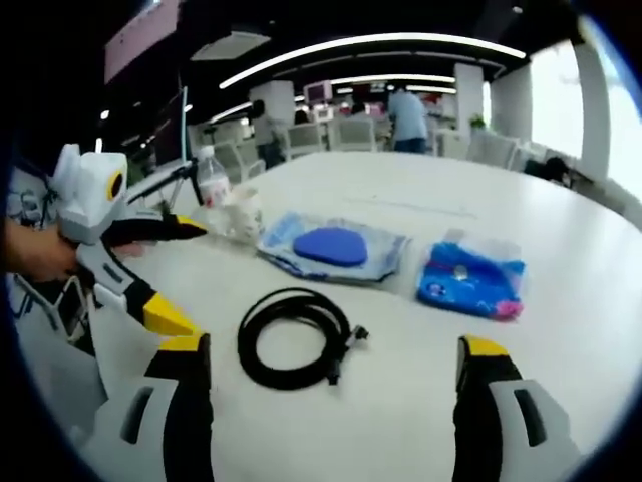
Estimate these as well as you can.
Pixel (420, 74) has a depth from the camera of 364 centimeters.
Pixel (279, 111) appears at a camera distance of 440 centimeters.
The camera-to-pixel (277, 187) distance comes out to 61 centimeters.
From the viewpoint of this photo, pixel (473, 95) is 324 centimeters away.
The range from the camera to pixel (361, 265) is 26 centimeters.
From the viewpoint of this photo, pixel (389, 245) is 29 centimeters away.
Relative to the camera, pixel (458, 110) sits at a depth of 366 centimeters.
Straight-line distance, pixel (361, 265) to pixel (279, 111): 543 centimeters.
